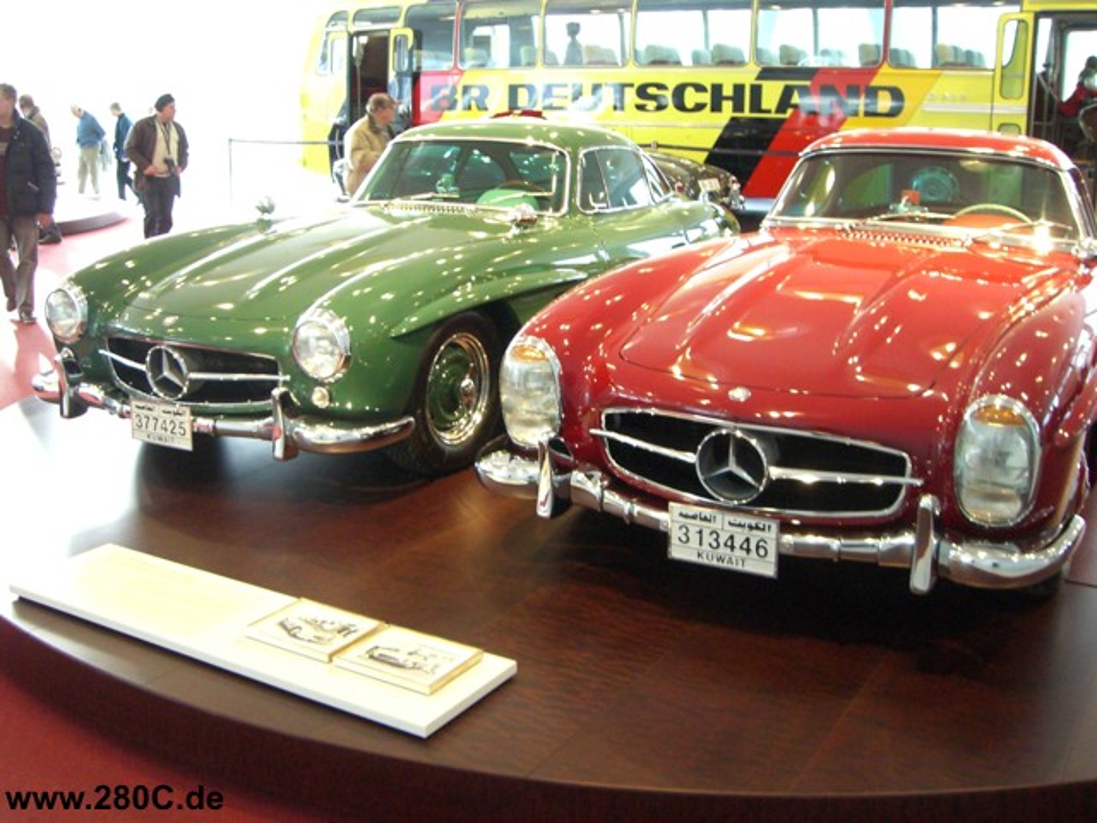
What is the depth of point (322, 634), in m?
3.193
